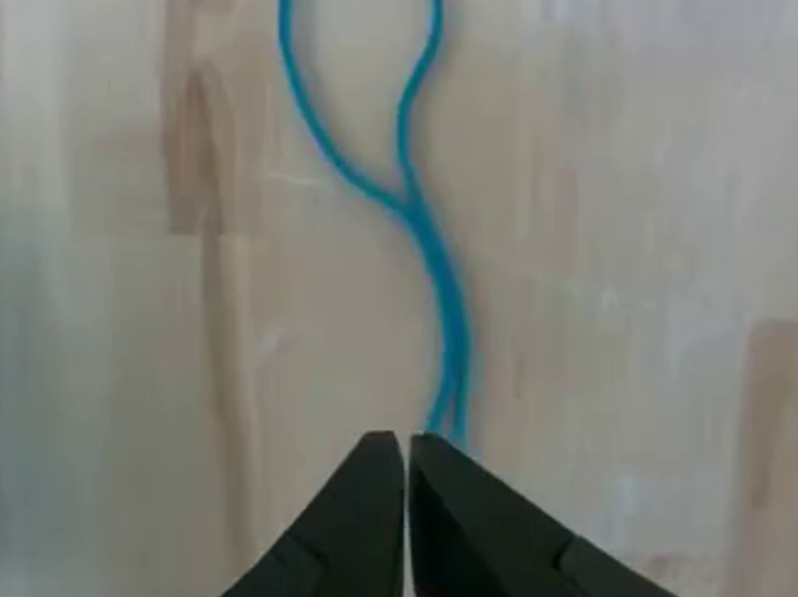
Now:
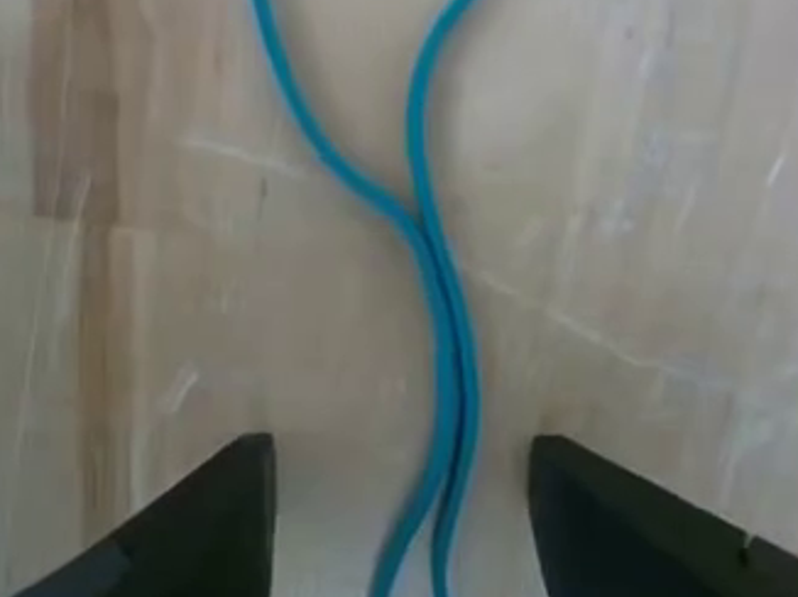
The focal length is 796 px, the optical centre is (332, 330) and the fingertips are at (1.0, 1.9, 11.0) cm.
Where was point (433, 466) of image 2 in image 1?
[446, 374]
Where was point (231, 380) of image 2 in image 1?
[306, 329]
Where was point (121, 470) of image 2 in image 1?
[240, 400]
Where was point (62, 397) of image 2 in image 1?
[197, 351]
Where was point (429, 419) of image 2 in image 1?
[439, 345]
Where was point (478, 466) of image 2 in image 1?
[477, 375]
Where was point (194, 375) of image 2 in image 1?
[281, 328]
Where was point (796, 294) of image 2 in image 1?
[694, 237]
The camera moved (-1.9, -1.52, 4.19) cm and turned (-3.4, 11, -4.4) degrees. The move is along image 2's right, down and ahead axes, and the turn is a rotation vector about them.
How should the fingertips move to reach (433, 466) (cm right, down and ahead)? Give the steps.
Same point in image 1: (446, 374)
Lens distortion: small
Corrected for the turn = (446, 374) rotated by (3.4, -11, 4.4) degrees = (291, 329)
Disparity in x = 291 − 433 = -142 px
Pixels from centre = 291 − 332 = -41 px
Depth = (focal length × move right − pixels from centre × move ahead) ÷ disparity = (796 × (-1.9) − (-41) × 4.19) ÷ (-142) = (-1512.4 − (-171.79)) ÷ (-142) = -1340.61 ÷ (-142) = 9.4 cm
Right of the camera = (x − centre x) × depth ÷ focal length = (433 − 332) × 9.4 ÷ 796 = 1.2 cm
Down from the camera = (y − centre y) × depth ÷ focal length = (466 − 330) × 9.4 ÷ 796 = 1.6 cm
From the fingertips = (right, down, depth) − fingertips = (1.2, 1.6, 9.4) − (1.0, 1.9, 11.0) = (0.2, -0.3, -1.6) cm
Between the fingers? yes
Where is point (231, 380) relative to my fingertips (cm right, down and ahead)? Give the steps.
Same point in image 1: (306, 329)
Lens distortion: small
Corrected for the turn = (306, 329) rotated by (3.4, -11, 4.4) degrees = (152, 273)
Disparity in y = 273 − 380 = -107 px
Pixels from centre = 273 − 330 = -57 px
Depth = (focal length × move down − pixels from centre × move ahead) ÷ disparity = (796 × (-1.52) − (-57) × 4.19) ÷ (-107) = (-1209.92 − (-238.83)) ÷ (-107) = -971.09 ÷ (-107) = 9.1 cm
Right of the camera = (x − centre x) × depth ÷ focal length = (231 − 332) × 9.1 ÷ 796 = -1.2 cm
Down from the camera = (y − centre y) × depth ÷ focal length = (380 − 330) × 9.1 ÷ 796 = 0.6 cm
From the fingertips = (right, down, depth) − fingertips = (-1.2, 0.6, 9.1) − (1.0, 1.9, 11.0) = (-2.2, -1.3, -1.9) cm
Between the fingers? no
